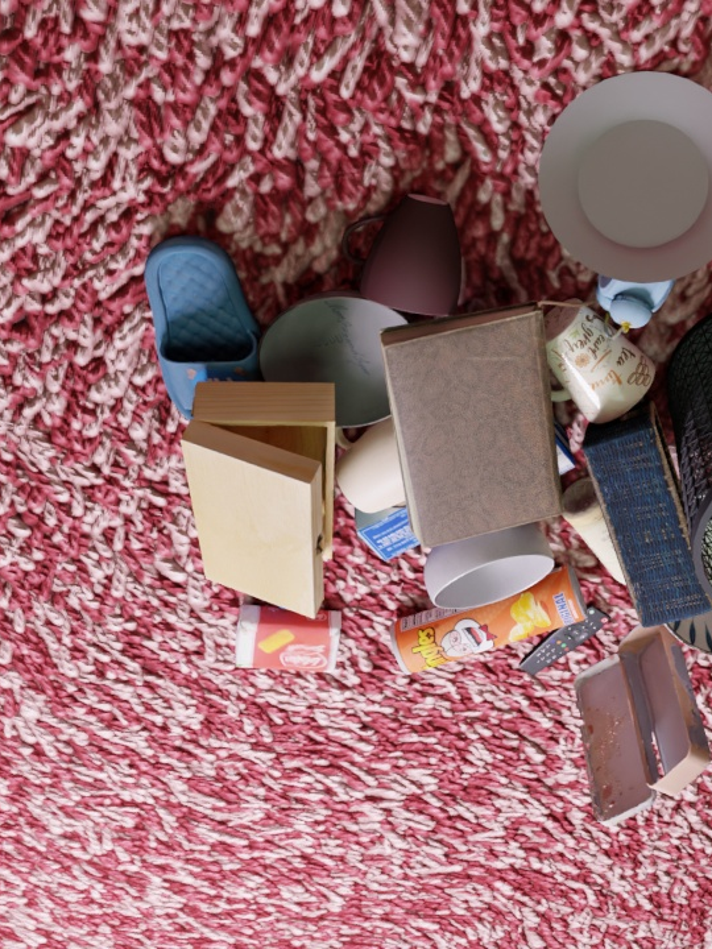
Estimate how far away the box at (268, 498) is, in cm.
112.8
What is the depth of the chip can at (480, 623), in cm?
133.4
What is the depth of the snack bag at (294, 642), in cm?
134.8
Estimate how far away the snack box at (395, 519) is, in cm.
121.0
